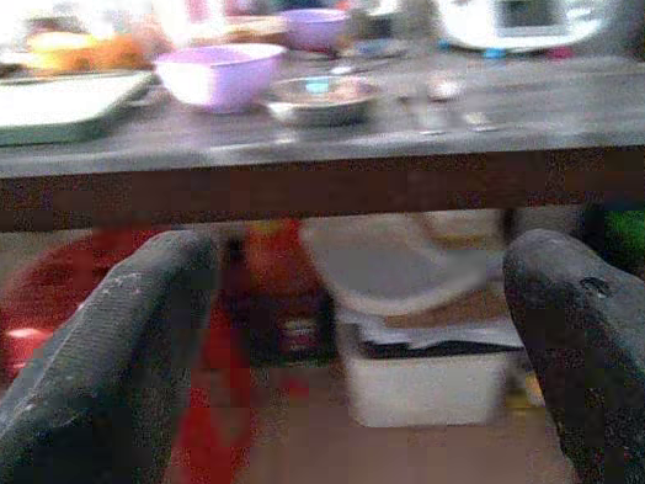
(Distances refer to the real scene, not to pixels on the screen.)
I want to know how far point column 275, row 108 is from point column 441, row 259. Roughly is fine.
approximately 623 mm
distance from camera to point column 474, row 159? Roughly is fine.
approximately 457 mm
What's the depth to point column 133, row 80? Roughly is fine.
approximately 684 mm
What depth would a depth sensor at the camera report for point column 43, row 181? Roughly is fine.
approximately 458 mm
please estimate depth for point column 441, row 259
Roughly is fine.
approximately 1010 mm
How far is point column 275, row 108 from me, looking through this camera? Roughly is fine.
approximately 482 mm
Can you tell how far point column 134, row 30 is from the camera? Roughly is fine.
approximately 803 mm
What depth does the camera see point column 410, row 393 at? Roughly is fine.
approximately 941 mm
